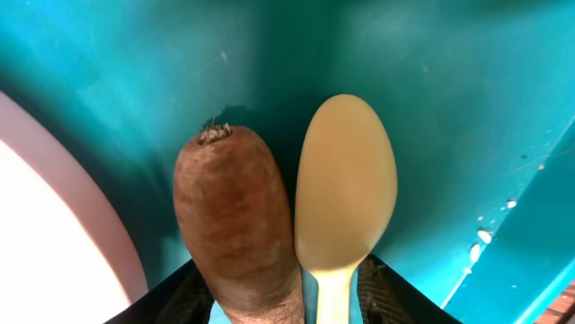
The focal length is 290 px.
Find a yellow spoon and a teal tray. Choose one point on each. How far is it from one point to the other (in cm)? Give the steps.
Yellow spoon: at (346, 180), depth ≈ 7.1 cm
Teal tray: at (431, 73), depth ≈ 7.0 cm
Difference in the image plane ≈ 3.3 cm
Depth difference = 7.1 − 7.0 = 0.1 cm
Straight-line distance = √(difference in the image plane² + depth difference²) = √(3.3² + 0.1²) = 3.3 cm
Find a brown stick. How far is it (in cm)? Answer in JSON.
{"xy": [239, 224], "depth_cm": 6.4}
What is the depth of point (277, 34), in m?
0.07
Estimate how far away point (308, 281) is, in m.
0.09
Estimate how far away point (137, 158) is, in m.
0.08
